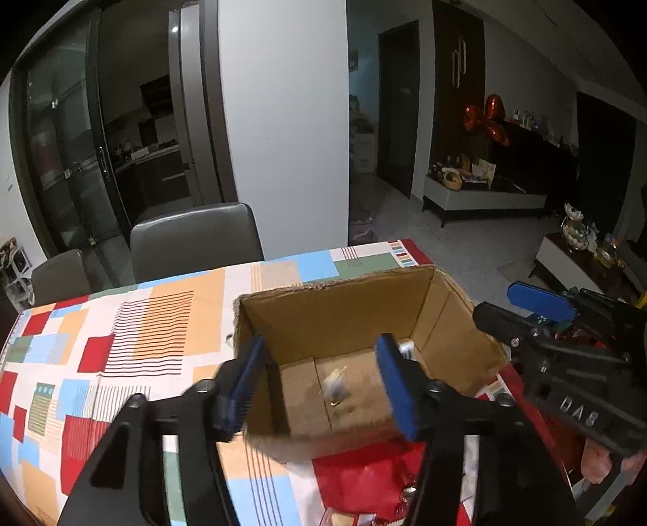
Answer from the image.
- the open cardboard box located at 347,307 depth (from camera): 28.3 centimeters.
- pixel 248,79 distance to camera: 82.6 centimeters.
- 3D dist pixel 424,409 to the open cardboard box located at 347,307: 21.5 centimeters.
- depth reading for pixel 144,177: 247.9 centimeters.
- lens-to-pixel 160,367 distance: 33.6 centimeters.
- pixel 424,409 or pixel 504,261 in front: Pixel 424,409.
- estimated depth of pixel 323,164: 119.5 centimeters.
- range to pixel 171,145: 242.2 centimeters.
